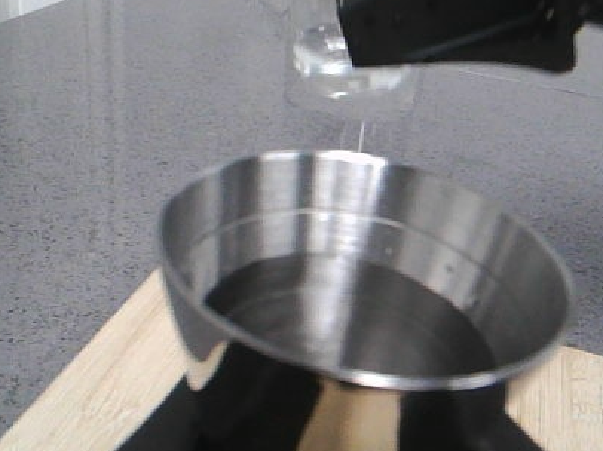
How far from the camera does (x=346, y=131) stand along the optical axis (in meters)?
0.583

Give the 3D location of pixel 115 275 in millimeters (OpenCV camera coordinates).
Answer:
(-96, 25, 382)

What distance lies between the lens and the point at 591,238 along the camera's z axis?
0.474 metres

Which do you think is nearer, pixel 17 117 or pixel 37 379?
pixel 37 379

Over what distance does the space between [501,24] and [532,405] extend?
0.161 m

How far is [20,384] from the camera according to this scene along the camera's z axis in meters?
0.311

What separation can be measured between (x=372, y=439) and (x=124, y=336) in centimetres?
25.9

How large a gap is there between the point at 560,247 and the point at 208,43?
429 millimetres

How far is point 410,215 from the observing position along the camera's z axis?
0.334ft

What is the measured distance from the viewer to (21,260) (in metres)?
0.386

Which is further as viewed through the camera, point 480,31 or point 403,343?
point 480,31

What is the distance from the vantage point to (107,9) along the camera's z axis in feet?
2.619

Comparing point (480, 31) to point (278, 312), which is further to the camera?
point (480, 31)

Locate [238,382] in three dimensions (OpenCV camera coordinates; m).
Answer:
(-0.006, 0.015, 0.071)

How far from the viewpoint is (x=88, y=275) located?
0.381 meters

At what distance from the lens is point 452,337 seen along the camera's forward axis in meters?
0.101

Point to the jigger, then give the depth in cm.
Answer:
(366, 313), 10.6 cm

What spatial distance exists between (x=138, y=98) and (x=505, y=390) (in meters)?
0.551
